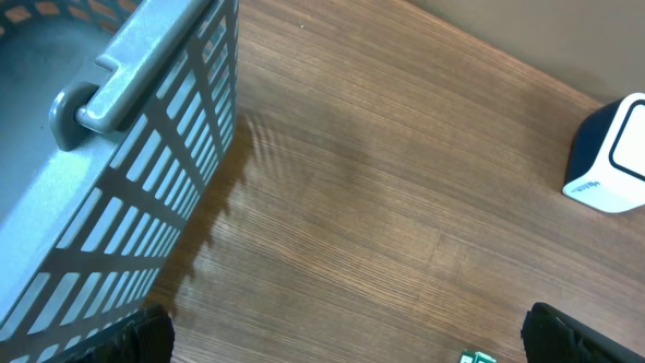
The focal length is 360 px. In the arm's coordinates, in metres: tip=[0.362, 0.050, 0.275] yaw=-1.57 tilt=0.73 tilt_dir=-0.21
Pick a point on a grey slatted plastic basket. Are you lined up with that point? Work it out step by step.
Grey slatted plastic basket: at (117, 100)
Going straight down, the gripper lands at: (298, 297)
Error right in the picture ≈ -0.069 m
Error up in the picture ≈ 0.063 m
Picture right, in the arm's axes = (cos(yaw), sin(yaw)) = (cos(-1.57), sin(-1.57)) = (0.001, -1.000)
Picture up, in the arm's axes = (-sin(yaw), cos(yaw)) = (1.000, 0.001)
Move = error right × picture right + error up × picture up = -0.069 × (0.001, -1.000) + 0.063 × (1.000, 0.001) = (0.063, 0.069) m
Target = tip + move = (0.362, 0.050) + (0.063, 0.069) = (0.425, 0.119) m
Distance to move = √(0.063² + 0.069²) = 0.093 m
Lined up (within 0.02 m)? 0.093 ≥ 0.02, so no
